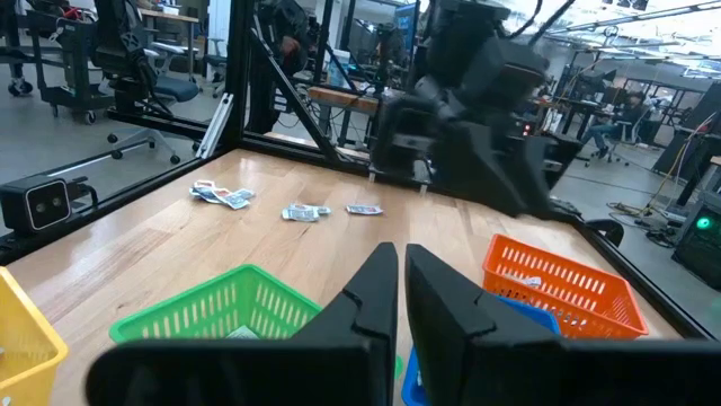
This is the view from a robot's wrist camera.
Depth of the spot at x=224, y=144 from the viewer? No need to be exact.
Answer:
33in
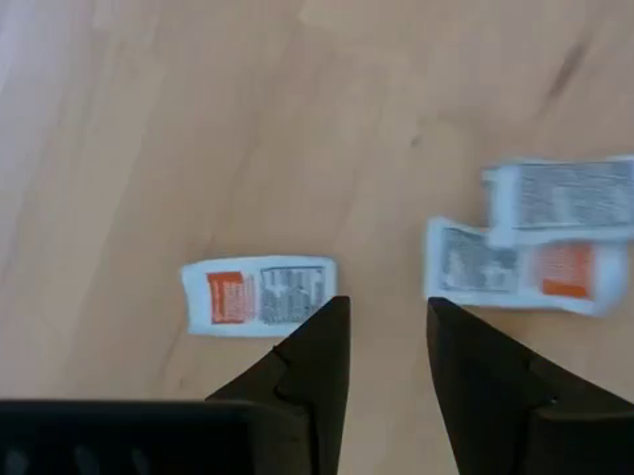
Depth of the spot at x=250, y=186 from the viewer? No need to be exact.
Answer:
7in
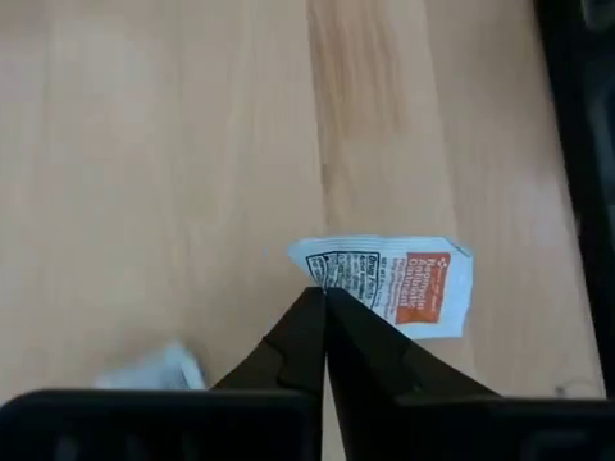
Depth of the spot at x=42, y=327 from the viewer? No need to be exact.
Answer:
5in
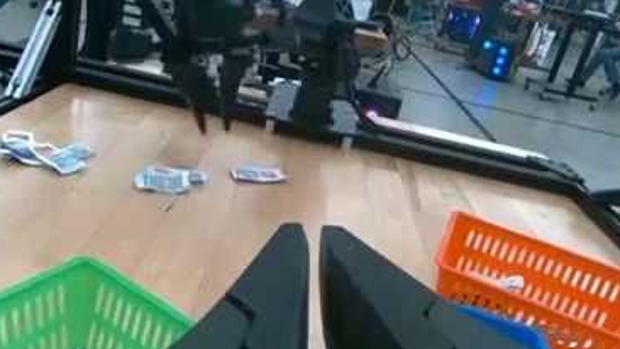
Depth of the spot at x=104, y=170 from the viewer? No need to be exact.
Answer:
22in
